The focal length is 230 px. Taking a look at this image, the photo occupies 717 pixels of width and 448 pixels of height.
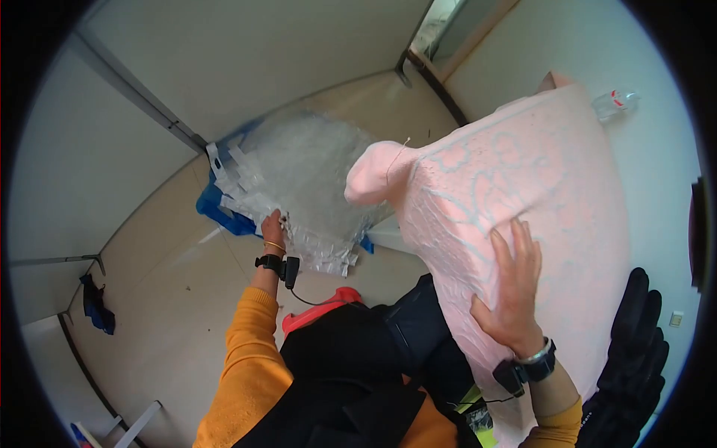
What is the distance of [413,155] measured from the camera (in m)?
0.233

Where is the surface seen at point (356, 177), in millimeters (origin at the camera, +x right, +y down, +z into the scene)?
(-1, -84, 329)

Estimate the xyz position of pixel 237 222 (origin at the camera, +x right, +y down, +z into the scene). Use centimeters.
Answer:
(-48.8, -4.9, 84.1)

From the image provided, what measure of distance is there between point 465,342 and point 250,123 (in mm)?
1077

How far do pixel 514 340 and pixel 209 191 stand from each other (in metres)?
1.044

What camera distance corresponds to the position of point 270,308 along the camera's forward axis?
39.9 centimetres

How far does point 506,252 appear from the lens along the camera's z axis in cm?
22.5

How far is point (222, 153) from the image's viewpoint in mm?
802

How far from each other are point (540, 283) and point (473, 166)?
21.5 centimetres

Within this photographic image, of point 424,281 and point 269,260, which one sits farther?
point 424,281

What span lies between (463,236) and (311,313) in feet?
2.231

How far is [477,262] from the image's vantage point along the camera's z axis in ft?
0.781

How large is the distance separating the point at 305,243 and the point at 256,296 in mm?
445

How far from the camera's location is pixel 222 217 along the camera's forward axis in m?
0.822

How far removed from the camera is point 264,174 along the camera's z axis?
81.7cm

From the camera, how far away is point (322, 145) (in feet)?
2.677

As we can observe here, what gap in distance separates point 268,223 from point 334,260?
402 millimetres

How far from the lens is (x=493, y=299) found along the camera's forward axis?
242 millimetres

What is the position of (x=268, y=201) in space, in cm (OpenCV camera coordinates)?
(-22.7, -8.5, 55.4)
